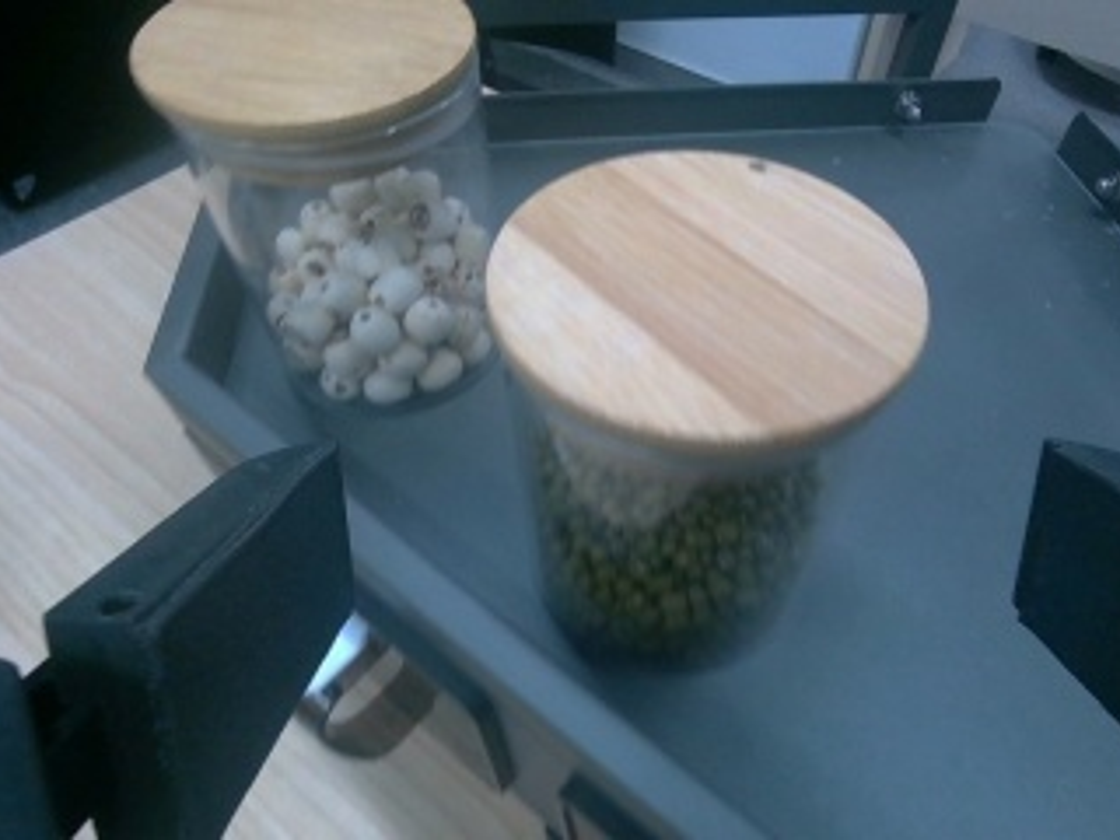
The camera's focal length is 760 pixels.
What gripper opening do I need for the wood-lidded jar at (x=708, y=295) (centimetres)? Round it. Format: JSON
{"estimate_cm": 5}
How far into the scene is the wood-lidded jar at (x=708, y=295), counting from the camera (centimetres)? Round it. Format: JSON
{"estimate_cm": 11}
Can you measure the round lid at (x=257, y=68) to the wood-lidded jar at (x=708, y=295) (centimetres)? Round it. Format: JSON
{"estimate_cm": 9}
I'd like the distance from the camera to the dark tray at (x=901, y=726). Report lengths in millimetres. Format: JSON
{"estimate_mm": 140}
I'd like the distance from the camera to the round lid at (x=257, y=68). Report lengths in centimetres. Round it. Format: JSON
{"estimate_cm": 13}
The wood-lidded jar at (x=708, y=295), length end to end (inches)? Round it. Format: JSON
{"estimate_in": 3}
